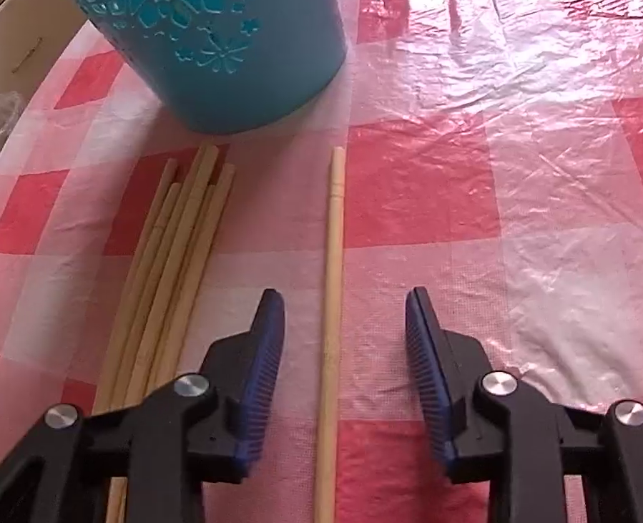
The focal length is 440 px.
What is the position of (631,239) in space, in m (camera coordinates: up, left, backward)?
(0.003, -0.099, -0.116)

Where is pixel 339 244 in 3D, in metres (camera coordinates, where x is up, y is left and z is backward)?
(0.006, -0.006, -0.150)

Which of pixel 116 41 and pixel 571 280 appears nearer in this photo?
pixel 571 280

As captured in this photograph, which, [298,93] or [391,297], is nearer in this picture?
[391,297]

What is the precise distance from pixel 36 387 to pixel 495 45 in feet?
0.840

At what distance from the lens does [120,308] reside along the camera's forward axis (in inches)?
6.45

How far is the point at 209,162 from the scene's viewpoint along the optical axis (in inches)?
7.06

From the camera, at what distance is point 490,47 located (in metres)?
0.171

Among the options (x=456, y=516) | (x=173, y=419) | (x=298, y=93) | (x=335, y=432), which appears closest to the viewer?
(x=173, y=419)

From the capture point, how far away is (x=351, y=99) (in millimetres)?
181

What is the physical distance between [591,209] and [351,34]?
14.7cm

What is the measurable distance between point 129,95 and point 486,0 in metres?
0.214

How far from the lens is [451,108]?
0.531 feet

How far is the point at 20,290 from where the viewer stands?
0.188 m

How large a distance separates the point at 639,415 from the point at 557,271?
64mm

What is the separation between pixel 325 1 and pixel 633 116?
5.36 inches

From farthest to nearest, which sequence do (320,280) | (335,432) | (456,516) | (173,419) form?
1. (320,280)
2. (335,432)
3. (456,516)
4. (173,419)

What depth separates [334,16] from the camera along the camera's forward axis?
0.571 feet

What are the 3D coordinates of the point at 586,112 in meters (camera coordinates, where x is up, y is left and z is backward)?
(0.055, -0.103, -0.141)

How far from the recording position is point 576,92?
146 mm

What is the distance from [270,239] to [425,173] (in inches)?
2.39

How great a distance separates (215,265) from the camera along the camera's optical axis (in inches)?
6.35

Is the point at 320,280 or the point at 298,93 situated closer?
the point at 320,280
